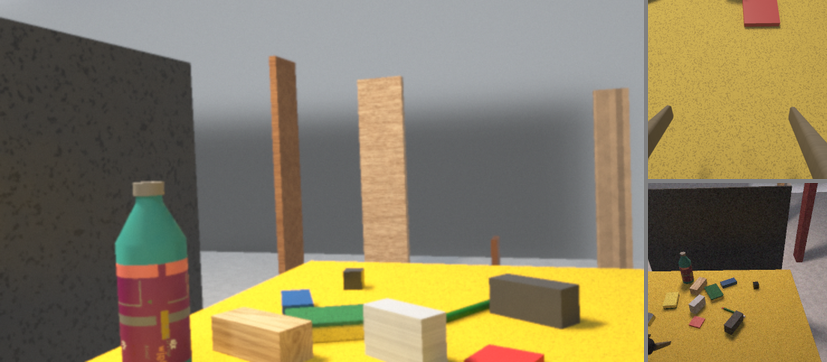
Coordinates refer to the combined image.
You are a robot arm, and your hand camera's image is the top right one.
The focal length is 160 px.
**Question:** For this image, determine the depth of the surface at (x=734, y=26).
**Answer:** 10.2 inches

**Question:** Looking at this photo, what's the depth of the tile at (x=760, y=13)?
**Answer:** 10.2 inches

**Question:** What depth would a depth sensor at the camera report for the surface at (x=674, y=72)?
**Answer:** 9.1 inches

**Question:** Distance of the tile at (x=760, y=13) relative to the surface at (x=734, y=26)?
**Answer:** 1.9 inches

